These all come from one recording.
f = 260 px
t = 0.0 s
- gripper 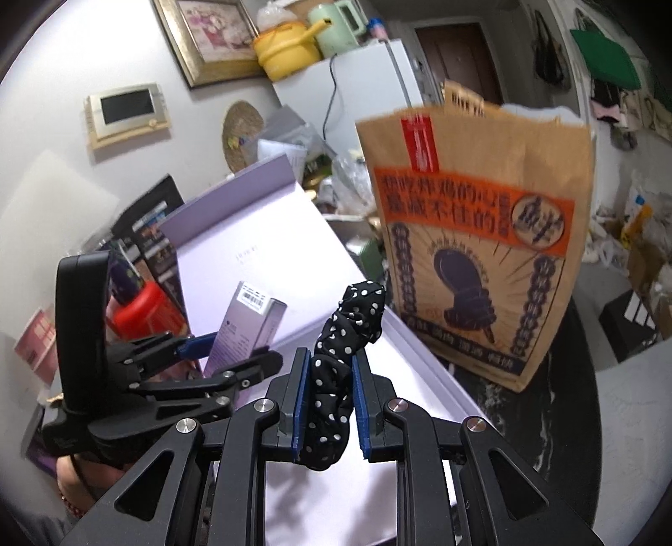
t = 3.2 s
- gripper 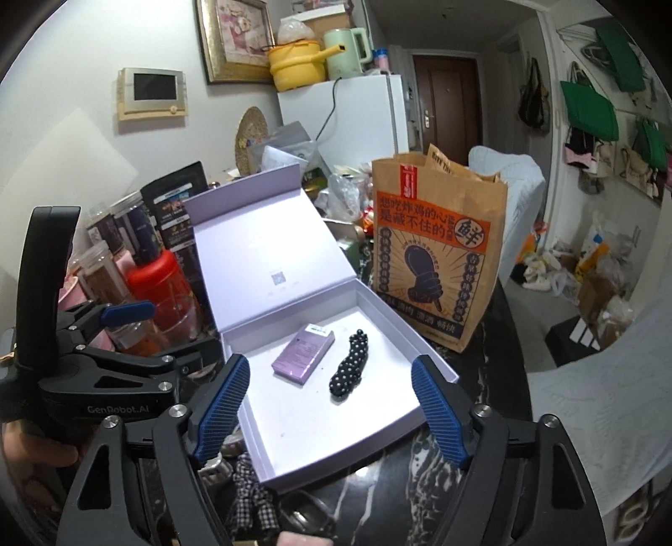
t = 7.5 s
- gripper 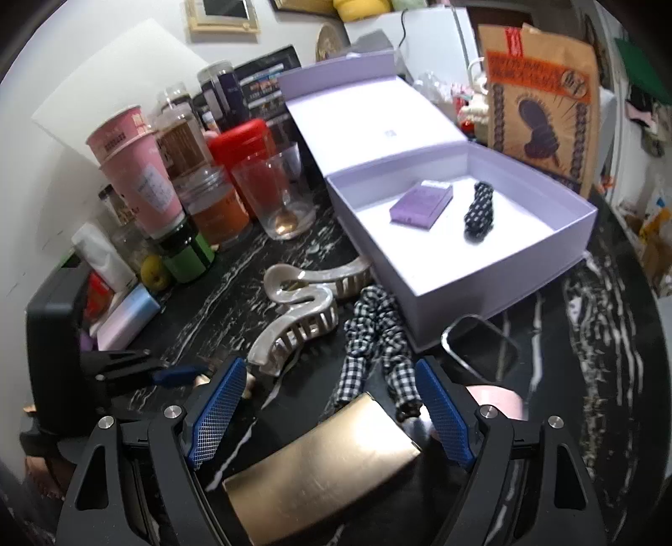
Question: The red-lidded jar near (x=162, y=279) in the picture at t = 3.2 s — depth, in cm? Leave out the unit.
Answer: 35

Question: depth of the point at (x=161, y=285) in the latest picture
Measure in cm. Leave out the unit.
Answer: 33

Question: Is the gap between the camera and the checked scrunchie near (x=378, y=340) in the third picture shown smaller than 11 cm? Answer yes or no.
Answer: No.

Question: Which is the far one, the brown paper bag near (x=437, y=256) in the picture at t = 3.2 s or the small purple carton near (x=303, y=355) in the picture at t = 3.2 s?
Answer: small purple carton

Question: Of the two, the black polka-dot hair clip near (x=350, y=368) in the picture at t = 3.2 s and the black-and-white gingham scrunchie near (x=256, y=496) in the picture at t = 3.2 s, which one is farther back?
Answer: black polka-dot hair clip

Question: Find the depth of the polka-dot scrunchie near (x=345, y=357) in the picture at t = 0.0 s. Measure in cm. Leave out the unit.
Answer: 11

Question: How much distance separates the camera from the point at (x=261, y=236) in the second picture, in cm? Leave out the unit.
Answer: 42

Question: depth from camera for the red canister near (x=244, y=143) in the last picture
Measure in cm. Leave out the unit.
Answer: 32

